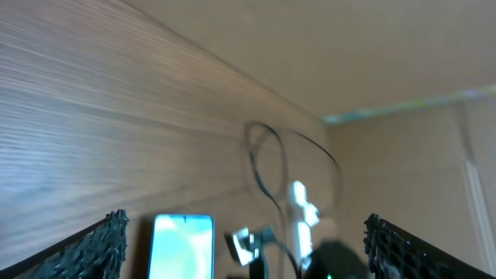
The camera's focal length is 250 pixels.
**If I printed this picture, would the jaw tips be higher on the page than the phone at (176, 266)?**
Yes.

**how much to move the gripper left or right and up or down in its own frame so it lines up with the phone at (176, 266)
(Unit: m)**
Left: 0.092 meters, down: 0.214 meters.

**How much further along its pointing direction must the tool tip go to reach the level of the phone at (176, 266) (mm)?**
145 millimeters.

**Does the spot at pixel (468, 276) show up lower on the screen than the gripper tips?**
Yes.

